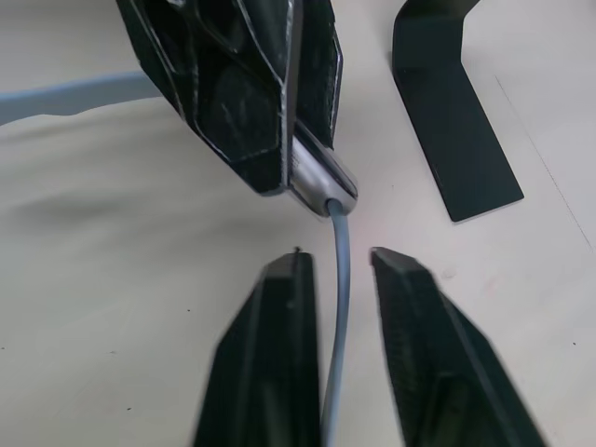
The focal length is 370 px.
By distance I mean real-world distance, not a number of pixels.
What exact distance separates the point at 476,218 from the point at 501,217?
0.019m

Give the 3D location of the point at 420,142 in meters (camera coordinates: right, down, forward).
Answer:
(0.070, -0.044, 0.207)

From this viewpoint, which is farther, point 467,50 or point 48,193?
point 467,50

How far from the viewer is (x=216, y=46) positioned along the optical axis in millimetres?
60

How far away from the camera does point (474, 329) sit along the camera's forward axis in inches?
2.66

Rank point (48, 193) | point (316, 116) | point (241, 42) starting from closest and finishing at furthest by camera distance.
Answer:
point (241, 42), point (316, 116), point (48, 193)

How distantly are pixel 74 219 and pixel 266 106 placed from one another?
11.6cm

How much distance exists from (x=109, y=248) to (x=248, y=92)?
10.9 cm

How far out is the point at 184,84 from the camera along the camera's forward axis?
0.214ft

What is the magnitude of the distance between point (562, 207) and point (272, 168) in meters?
0.238

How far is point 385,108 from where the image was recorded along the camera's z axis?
0.207m

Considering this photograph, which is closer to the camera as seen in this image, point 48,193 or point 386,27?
point 48,193

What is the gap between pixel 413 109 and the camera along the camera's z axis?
8.27 inches

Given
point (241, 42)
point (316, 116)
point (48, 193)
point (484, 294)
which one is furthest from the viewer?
point (484, 294)

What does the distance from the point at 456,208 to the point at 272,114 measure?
0.552 ft

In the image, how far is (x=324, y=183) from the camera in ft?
0.258

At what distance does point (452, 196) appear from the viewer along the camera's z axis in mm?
203

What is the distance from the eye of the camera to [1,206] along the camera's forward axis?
0.449 ft

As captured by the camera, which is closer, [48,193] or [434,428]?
[434,428]

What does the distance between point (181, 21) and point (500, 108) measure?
0.233 m

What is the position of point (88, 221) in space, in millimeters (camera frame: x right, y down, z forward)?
(-83, 0, 143)

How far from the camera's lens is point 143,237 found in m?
0.145

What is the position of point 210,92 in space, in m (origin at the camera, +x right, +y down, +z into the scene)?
(-0.015, -0.023, 0.064)
